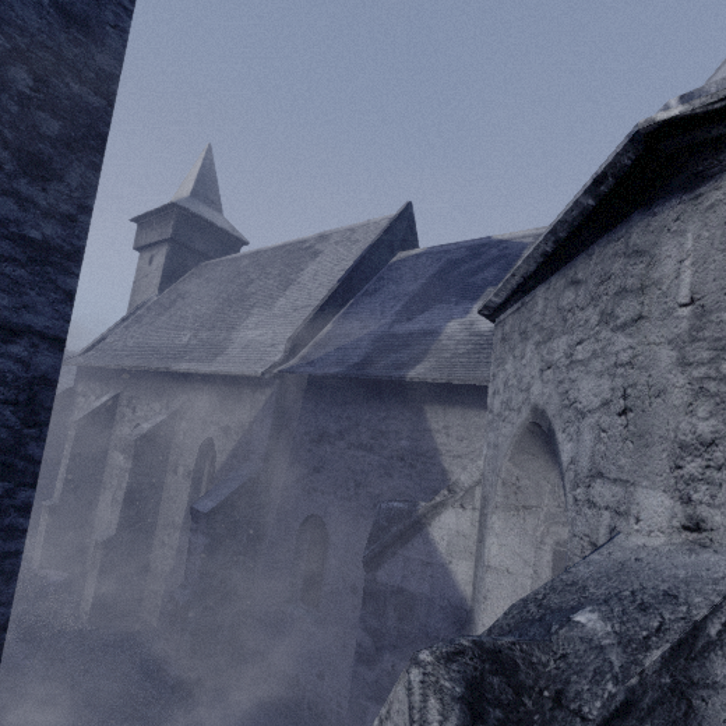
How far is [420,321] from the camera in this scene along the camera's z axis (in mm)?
10045

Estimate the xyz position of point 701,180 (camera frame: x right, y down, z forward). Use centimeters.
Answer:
(156, -83, 217)

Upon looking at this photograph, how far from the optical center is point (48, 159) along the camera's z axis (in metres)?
3.74

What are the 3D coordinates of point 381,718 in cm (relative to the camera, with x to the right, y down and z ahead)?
(7, 130, 154)

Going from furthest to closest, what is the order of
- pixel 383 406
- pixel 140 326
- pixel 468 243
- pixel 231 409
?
pixel 140 326, pixel 468 243, pixel 231 409, pixel 383 406

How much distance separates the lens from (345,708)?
7998 millimetres

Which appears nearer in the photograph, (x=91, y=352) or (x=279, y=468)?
(x=279, y=468)

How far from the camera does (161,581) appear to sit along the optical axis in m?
11.9

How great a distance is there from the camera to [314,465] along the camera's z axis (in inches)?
386

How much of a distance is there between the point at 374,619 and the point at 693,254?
4.12m

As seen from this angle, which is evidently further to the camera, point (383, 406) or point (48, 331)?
point (383, 406)

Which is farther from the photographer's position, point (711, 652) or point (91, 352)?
point (91, 352)

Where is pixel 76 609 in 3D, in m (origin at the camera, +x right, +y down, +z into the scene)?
(-7.53, 6.48, 11.08)

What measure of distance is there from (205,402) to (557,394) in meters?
11.1

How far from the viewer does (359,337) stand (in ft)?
34.8

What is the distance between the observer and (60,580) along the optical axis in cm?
1366

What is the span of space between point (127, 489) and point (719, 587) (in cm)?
1341

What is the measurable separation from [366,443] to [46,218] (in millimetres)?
6604

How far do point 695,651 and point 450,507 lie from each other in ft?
9.62

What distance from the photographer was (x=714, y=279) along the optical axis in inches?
79.2

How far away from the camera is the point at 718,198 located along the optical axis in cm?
209

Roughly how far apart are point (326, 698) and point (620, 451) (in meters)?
8.91

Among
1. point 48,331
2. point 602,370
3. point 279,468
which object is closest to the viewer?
point 602,370
